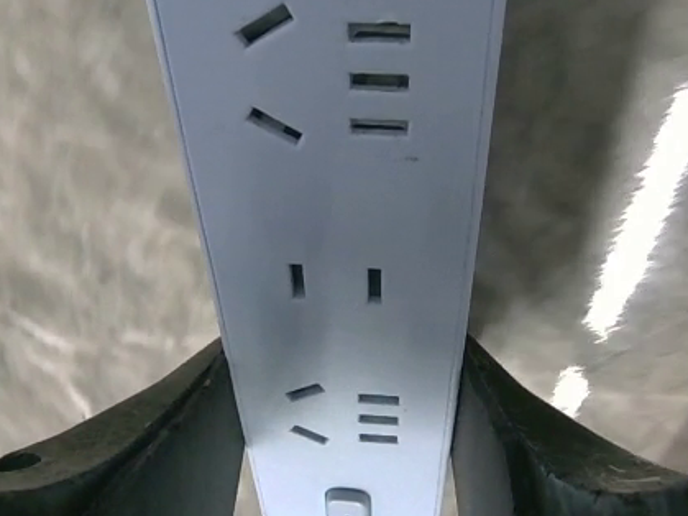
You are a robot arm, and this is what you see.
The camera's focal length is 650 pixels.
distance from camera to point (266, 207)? 9.8 cm.
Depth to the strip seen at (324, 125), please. 8.8 cm.
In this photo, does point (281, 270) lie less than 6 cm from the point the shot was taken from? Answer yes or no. No.
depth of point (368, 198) 9.4 cm.
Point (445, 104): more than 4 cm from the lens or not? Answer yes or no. Yes.
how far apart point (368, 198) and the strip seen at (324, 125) 1.3 cm.
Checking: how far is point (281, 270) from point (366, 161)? 2.6 cm.
